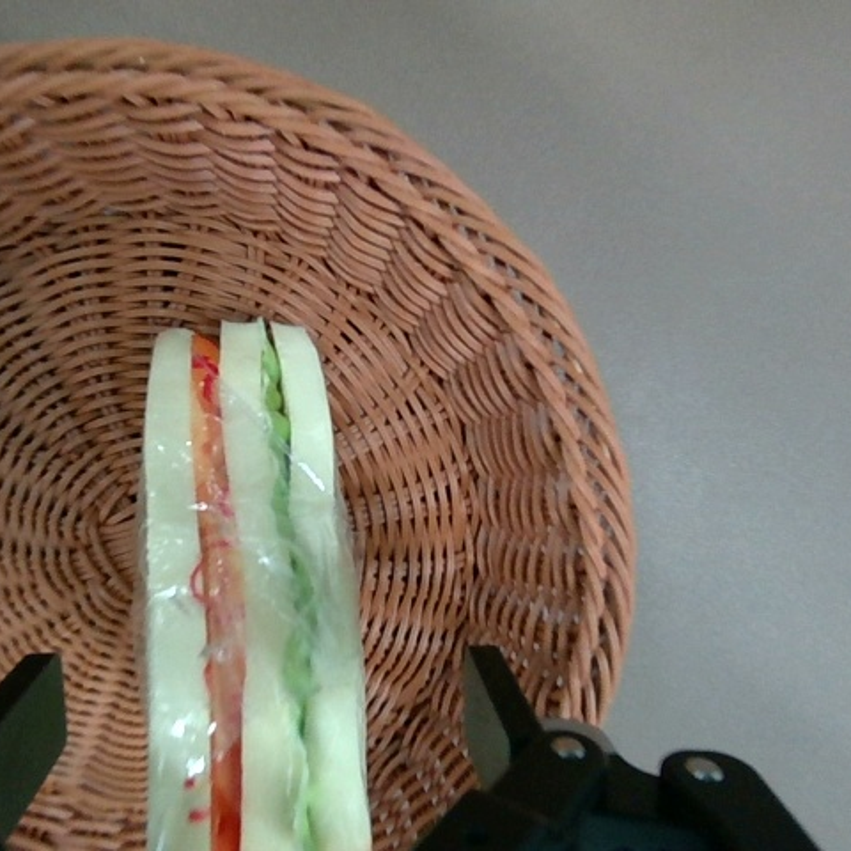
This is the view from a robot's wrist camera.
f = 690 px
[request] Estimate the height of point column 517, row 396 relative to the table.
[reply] 4 cm.
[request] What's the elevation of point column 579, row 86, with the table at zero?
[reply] 0 cm.
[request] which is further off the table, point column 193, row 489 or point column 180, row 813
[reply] Point column 180, row 813.
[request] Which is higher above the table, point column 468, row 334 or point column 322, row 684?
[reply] Point column 322, row 684.
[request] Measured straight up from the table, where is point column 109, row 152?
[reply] 4 cm.
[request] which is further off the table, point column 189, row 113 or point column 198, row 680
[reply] Point column 198, row 680.
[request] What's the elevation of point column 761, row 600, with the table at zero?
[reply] 0 cm.
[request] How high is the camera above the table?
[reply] 24 cm.
